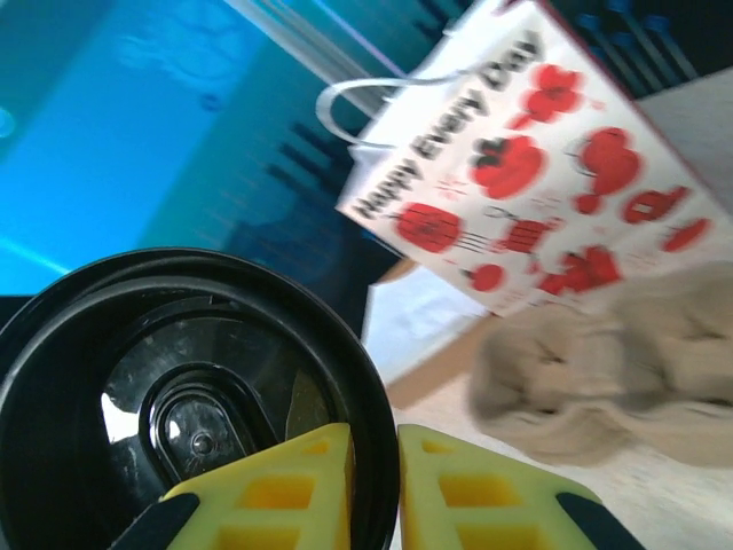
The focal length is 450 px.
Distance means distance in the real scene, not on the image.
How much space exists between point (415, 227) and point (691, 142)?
0.307 meters

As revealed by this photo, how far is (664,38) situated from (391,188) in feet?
1.165

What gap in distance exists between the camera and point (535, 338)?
0.371 meters

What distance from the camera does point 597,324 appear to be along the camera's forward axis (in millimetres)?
319

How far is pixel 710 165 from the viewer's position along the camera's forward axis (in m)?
0.423

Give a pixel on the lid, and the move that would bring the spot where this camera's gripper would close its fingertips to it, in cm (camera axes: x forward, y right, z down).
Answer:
[172, 401], offset (1.1, -4.7, -0.6)

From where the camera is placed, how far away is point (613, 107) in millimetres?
316

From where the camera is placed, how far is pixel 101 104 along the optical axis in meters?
0.642

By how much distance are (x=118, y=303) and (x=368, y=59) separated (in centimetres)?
75.0

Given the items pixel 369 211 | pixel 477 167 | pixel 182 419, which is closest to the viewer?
pixel 182 419

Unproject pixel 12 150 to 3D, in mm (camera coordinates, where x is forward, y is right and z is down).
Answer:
(602, -484, -175)

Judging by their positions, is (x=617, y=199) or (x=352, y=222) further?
(x=352, y=222)

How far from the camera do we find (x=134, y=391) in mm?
105

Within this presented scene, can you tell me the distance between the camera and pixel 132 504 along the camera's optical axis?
0.347ft

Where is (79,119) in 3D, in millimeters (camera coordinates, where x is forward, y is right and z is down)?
(632, -411, -228)

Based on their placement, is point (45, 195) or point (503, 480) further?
point (45, 195)

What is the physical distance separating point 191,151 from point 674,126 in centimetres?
64.4

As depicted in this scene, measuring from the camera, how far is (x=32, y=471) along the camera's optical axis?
9.6 centimetres
